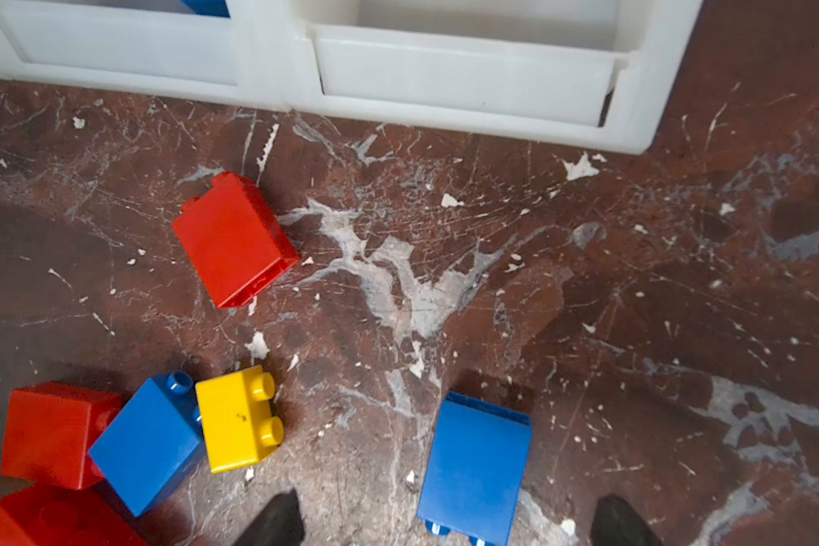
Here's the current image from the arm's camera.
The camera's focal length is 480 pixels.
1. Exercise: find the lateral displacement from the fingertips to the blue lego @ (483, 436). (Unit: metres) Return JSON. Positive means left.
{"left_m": -0.016}
